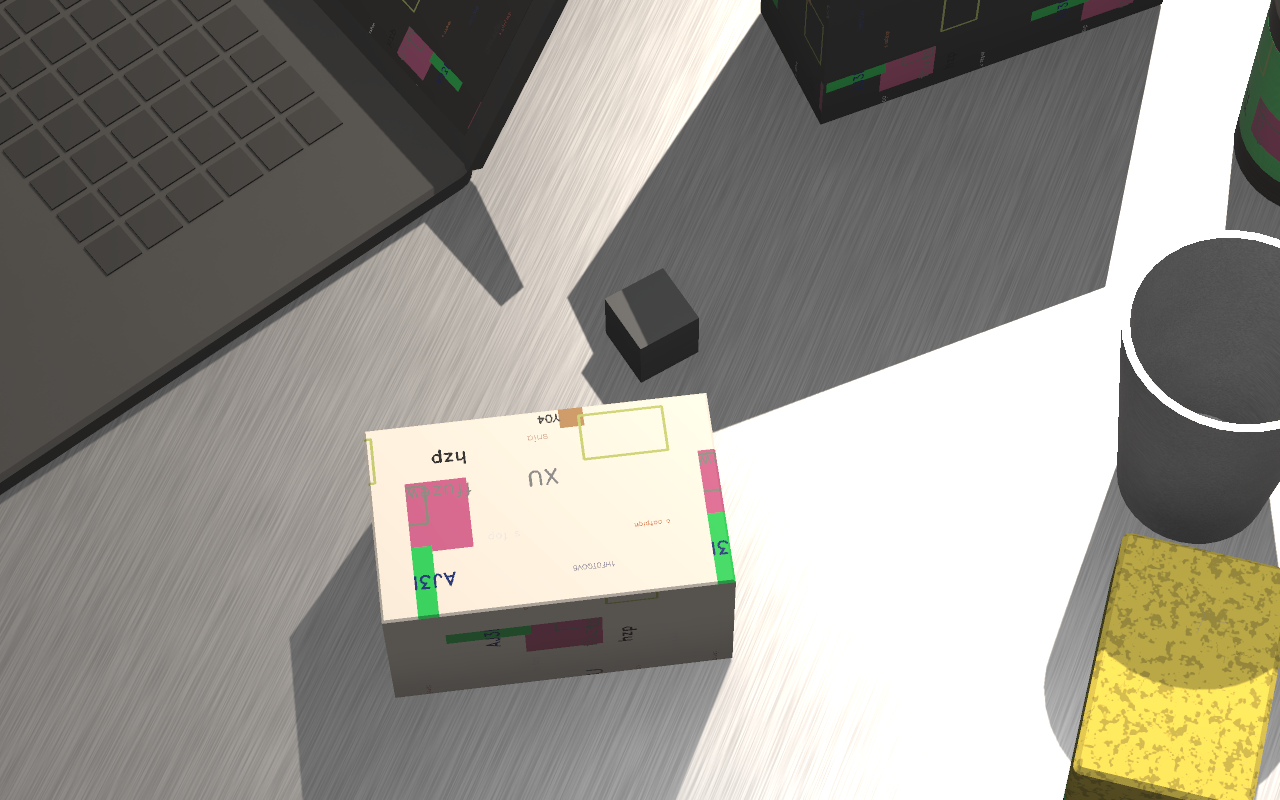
Depth of the cup located at (1212,370) from the viewer (inches)? Reply in plain English. Answer: The cup located at (1212,370) is at a depth of 46.3 inches.
Is the box located at (550,545) small enough across to fit a 3.5 inches opening? Answer: No.
how far apart the block located at (652,325) and the box located at (550,545)
Use inches. Reply in plain English. Answer: The actual distance between the block located at (652,325) and the box located at (550,545) is close to 4.8 inches.
I want to know how far the block located at (652,325) is from the camera. Use inches. Reply in plain English. Answer: The range from the camera to the block located at (652,325) is 46.9 inches.
Let's figure out how wide the block located at (652,325) is. Use inches. Reply in plain English. Answer: The span of the block located at (652,325) from edge to edge is 1.3 inches.
How far away does the box located at (550,545) sit from the point where this was shot (inches)? Reply in plain English. Answer: In camera coordinates, the box located at (550,545) has a depth of 43.5 inches.
